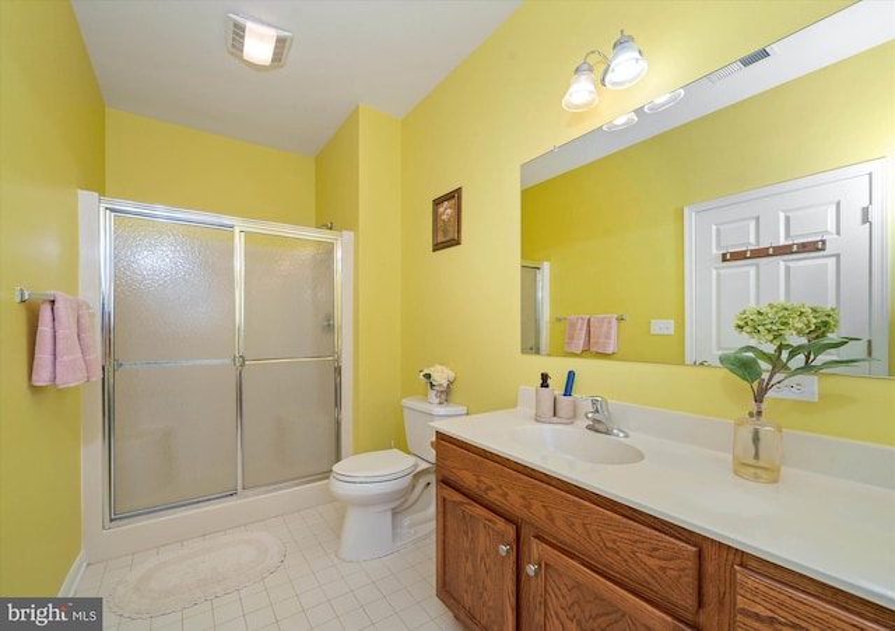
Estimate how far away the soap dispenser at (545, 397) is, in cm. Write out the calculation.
Opposite edges: (546, 372), (543, 421)
Actual span ≈ 18.7 cm
Span in the image = √((546 - 543)² + (421 - 372)²) = 49 px
Focal length ≈ 370 px
Distance from the camera = focal length · actual span / span in the image = 370 · 18.7 / 49 = 141.2 cm
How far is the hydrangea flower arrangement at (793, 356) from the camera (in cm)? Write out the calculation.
Opposite edges: (723, 367), (837, 310)
Actual span ≈ 29.5 cm
Span in the image = √((837 - 723)² + (367 - 310)²) = 127 px
Distance from the camera = focal length · actual span / span in the image = 370 · 29.5 / 127 = 85.9 cm
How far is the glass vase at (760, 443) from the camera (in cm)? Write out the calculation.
Opposite edges: (758, 403), (758, 482)
Actual span ≈ 18.0 cm
Span in the image = 482 - 403 = 79 px
Distance from the camera = focal length · actual span / span in the image = 370 · 18.0 / 79 = 84.3 cm
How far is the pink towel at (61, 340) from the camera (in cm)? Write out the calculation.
Opposite edges: (61, 292), (61, 388)
Actual span ≈ 33.2 cm
Span in the image = 388 - 292 = 96 px
Distance from the camera = focal length · actual span / span in the image = 370 · 33.2 / 96 = 128.0 cm
